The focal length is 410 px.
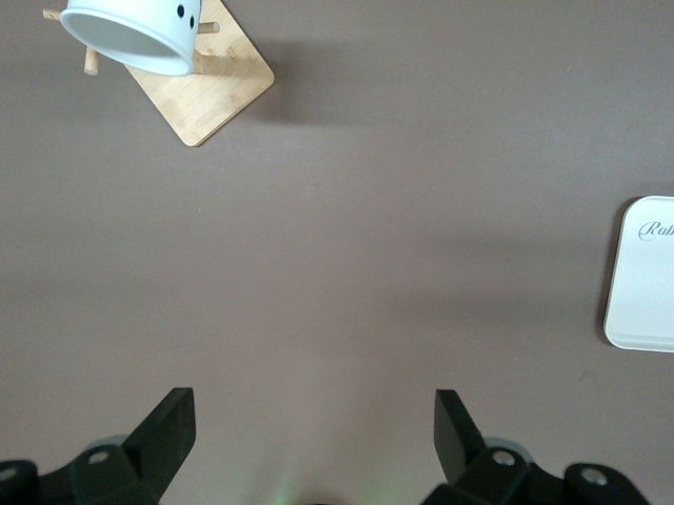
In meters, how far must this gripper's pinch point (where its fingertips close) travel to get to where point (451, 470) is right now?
0.059

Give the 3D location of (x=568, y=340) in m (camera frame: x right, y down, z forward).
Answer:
(0.337, 0.123, 0.599)

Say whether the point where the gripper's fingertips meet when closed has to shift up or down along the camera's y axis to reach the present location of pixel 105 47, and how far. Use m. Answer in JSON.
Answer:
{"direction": "up", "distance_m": 0.239}

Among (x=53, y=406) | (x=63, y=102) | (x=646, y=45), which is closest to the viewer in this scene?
(x=646, y=45)

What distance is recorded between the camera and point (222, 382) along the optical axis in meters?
0.648

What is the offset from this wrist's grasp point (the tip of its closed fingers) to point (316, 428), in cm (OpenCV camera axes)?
(-2.8, 21.3, 48.7)

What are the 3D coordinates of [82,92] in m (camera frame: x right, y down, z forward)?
(-0.373, -0.239, 0.585)

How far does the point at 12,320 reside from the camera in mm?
654

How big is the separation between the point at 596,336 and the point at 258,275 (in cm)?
50.8

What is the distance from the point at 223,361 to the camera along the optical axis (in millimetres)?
642

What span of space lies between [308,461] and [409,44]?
0.647m

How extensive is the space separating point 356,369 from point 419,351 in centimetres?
10.1

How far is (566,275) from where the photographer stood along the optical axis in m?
0.583

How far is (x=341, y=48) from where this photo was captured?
1.809 ft

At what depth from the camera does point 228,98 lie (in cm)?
56.6

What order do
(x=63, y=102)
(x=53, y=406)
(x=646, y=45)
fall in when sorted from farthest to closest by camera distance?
(x=53, y=406)
(x=63, y=102)
(x=646, y=45)

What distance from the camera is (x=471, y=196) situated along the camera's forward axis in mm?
573

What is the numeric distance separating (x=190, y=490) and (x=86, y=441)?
0.194 metres

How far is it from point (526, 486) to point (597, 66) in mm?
610

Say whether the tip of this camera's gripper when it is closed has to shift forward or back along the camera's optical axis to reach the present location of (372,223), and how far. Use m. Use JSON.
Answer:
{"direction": "forward", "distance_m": 0.425}

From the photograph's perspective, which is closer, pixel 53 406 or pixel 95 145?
pixel 95 145

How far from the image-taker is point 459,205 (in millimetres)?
576

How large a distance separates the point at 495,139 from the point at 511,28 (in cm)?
14.2

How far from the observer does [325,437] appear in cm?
65.2

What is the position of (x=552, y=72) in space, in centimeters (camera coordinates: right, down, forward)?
(28.2, -24.6, 53.9)

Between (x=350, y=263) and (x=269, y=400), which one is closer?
(x=350, y=263)

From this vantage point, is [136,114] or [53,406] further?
[53,406]
